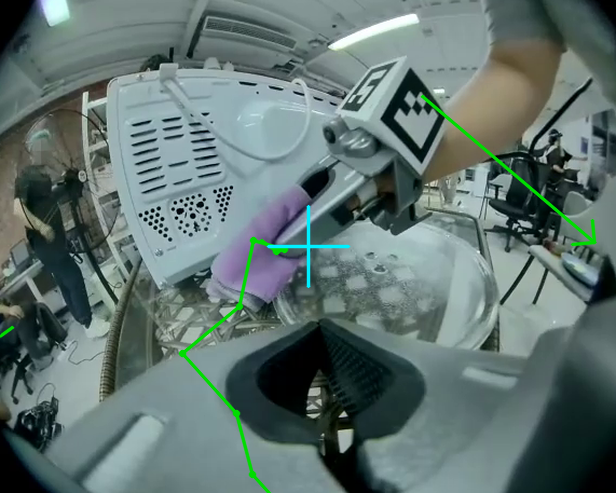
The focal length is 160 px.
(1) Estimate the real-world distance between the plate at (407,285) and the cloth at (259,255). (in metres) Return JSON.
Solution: {"answer_m": 0.158}
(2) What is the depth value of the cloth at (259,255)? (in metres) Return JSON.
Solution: {"answer_m": 0.148}
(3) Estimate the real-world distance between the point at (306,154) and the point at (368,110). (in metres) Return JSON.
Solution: {"answer_m": 0.146}
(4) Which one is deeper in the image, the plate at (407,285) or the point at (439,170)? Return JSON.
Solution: {"answer": "plate at (407,285)"}
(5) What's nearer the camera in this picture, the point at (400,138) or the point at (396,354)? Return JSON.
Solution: {"answer": "point at (396,354)"}
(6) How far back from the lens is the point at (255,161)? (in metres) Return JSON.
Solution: {"answer_m": 0.184}
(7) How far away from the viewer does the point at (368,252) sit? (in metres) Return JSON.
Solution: {"answer_m": 0.222}
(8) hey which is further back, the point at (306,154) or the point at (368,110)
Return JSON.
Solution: {"answer": "point at (306,154)"}
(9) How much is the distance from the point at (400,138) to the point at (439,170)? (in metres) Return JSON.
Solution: {"answer_m": 0.073}
